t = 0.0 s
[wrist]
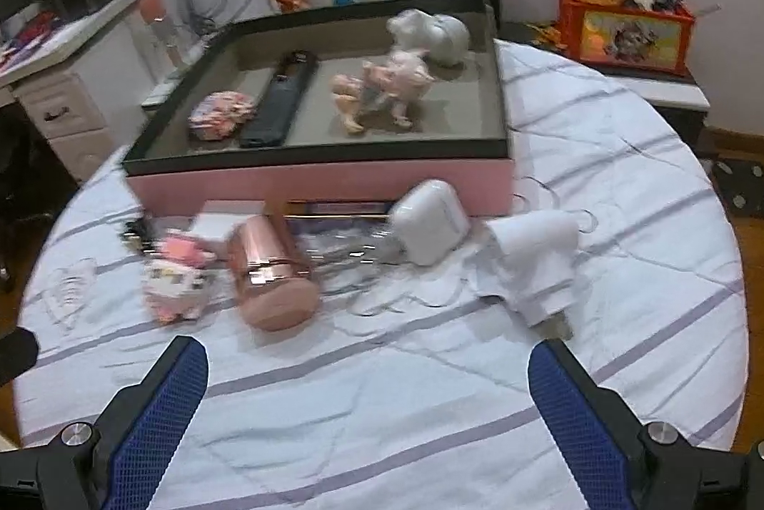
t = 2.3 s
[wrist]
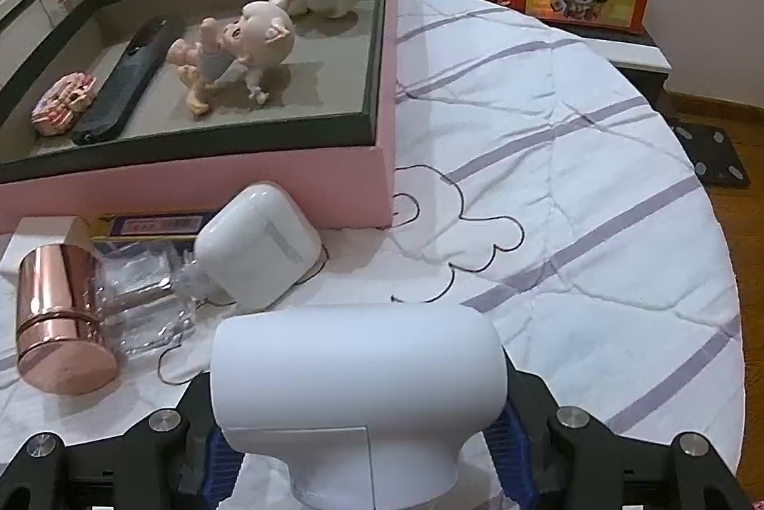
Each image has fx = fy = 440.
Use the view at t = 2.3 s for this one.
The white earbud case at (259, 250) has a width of 0.04 metres.
